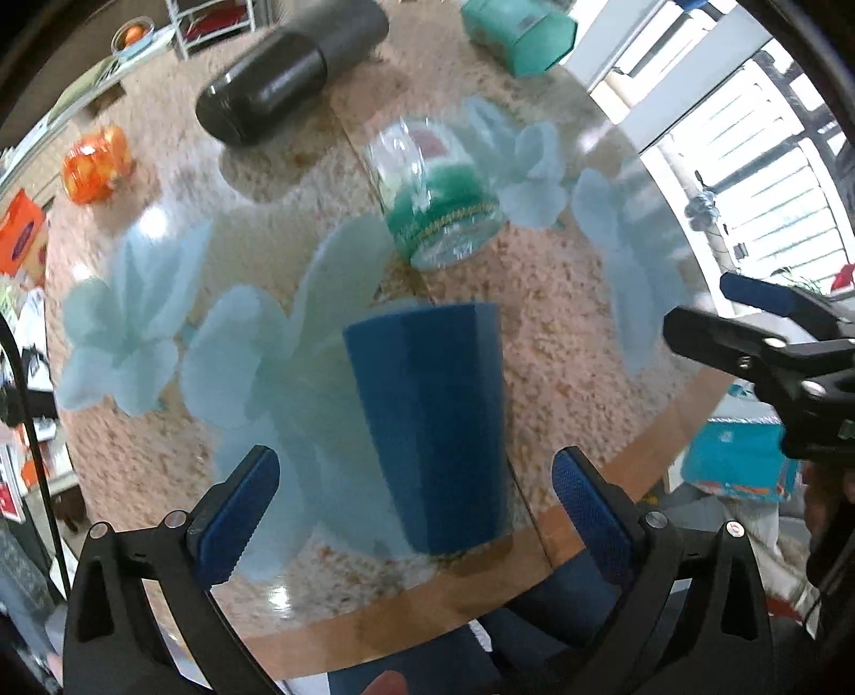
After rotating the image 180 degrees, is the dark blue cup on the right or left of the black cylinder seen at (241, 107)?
left

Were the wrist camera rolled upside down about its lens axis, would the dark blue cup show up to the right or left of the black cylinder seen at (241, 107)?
left

